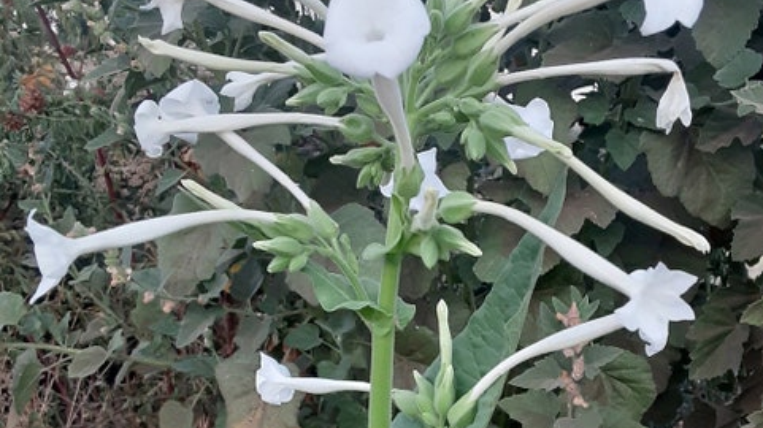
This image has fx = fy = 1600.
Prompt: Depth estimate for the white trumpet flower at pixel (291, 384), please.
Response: 0.610 m.

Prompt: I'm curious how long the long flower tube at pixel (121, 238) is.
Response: 0.084 m.

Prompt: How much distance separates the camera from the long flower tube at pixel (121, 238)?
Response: 0.562 m.

